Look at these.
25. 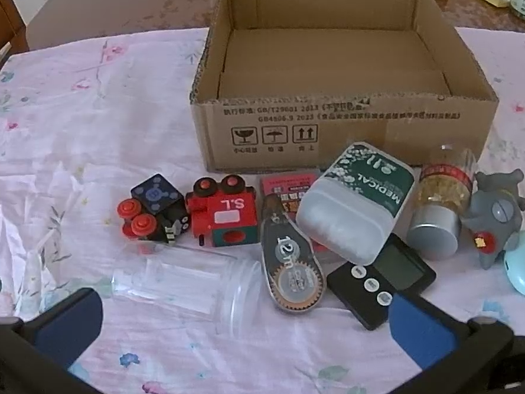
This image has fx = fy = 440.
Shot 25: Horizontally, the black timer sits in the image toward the right.
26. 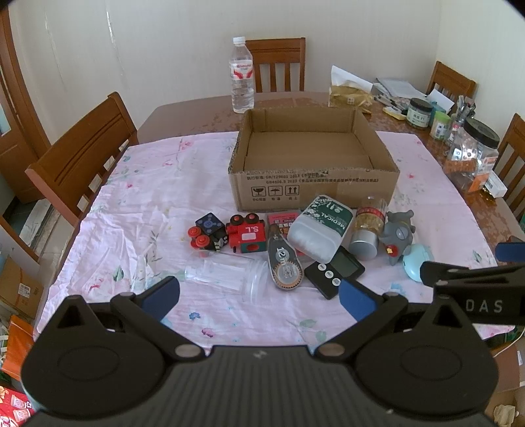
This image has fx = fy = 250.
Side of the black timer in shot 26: right.
